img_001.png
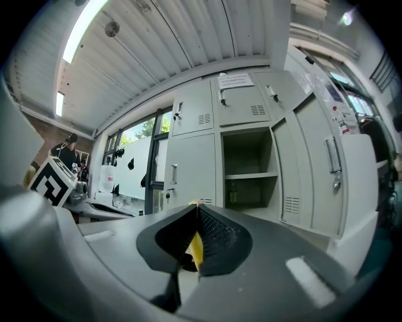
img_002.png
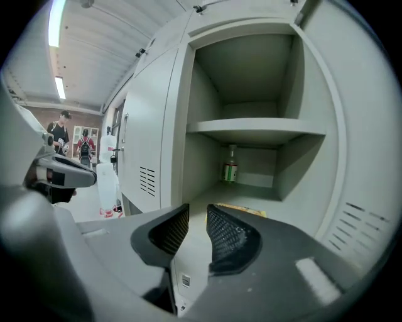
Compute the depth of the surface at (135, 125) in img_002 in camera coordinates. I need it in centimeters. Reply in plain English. Seen from the camera, the surface at (135, 125) in img_002 lies at a depth of 22.9 cm.
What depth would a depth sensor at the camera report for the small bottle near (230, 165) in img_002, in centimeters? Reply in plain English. Along the camera's viewing axis, the small bottle near (230, 165) in img_002 is 44.9 cm out.
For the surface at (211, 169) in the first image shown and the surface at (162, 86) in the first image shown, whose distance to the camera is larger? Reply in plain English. Of the surface at (211, 169) in the first image shown and the surface at (162, 86) in the first image shown, the camera is farther from the surface at (162, 86) in the first image shown.
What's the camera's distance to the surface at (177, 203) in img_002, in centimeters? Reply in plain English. The range from the camera to the surface at (177, 203) in img_002 is 17.8 cm.
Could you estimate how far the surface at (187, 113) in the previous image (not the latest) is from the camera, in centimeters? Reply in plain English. Looking through the camera, the surface at (187, 113) in the previous image (not the latest) is about 55.7 cm away.
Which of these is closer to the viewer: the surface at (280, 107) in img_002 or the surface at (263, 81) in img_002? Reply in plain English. Comparing how far the surface at (280, 107) in img_002 and the surface at (263, 81) in img_002 are from the camera, the nearer is the surface at (263, 81) in img_002.
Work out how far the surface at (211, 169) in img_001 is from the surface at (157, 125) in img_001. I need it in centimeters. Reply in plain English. The actual distance between the surface at (211, 169) in img_001 and the surface at (157, 125) in img_001 is close to 164.6 cm.
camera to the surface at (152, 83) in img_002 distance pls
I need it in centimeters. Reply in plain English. The distance between the lens and the surface at (152, 83) in img_002 is 19.8 cm.
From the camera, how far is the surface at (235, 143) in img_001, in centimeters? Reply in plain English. Seen from the camera, the surface at (235, 143) in img_001 lies at a depth of 65.0 cm.
